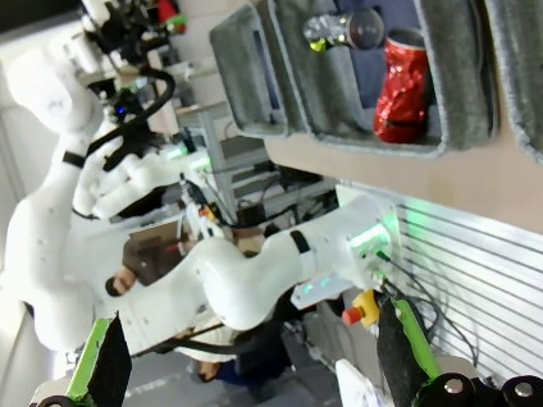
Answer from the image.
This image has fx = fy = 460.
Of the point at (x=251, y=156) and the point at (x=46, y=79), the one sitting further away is the point at (x=251, y=156).
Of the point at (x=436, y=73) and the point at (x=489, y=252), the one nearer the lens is the point at (x=436, y=73).
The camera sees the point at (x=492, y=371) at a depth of 74 centimeters.
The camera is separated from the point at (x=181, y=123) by 235 centimeters.
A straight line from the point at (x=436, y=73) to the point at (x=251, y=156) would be 217 centimeters long.
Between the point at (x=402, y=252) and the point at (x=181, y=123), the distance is 168 centimeters.
